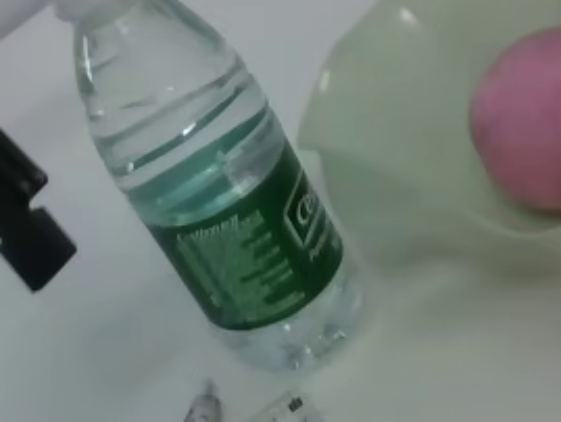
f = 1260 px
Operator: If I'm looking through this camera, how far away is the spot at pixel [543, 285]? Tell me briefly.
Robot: 454 mm.
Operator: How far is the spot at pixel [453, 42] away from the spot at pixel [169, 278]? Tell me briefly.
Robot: Approximately 158 mm.
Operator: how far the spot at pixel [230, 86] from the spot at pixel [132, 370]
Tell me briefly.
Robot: Roughly 153 mm in a straight line.
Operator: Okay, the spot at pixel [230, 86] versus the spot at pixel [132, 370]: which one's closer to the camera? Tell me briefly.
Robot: The spot at pixel [230, 86] is in front.
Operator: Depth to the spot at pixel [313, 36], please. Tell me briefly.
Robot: Depth: 673 mm.
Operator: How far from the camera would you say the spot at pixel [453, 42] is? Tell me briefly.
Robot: Approximately 541 mm.
